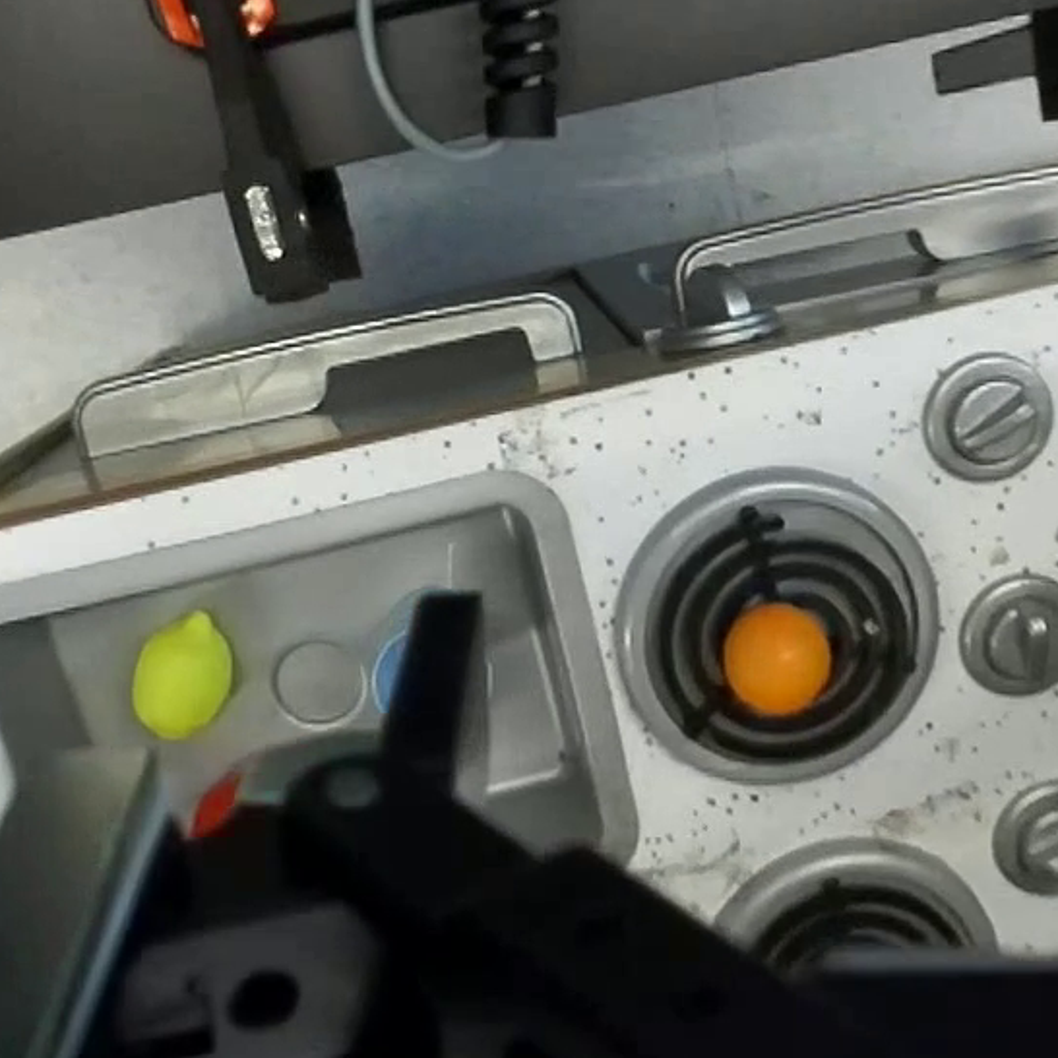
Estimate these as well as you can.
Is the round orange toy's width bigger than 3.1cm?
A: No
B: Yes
B
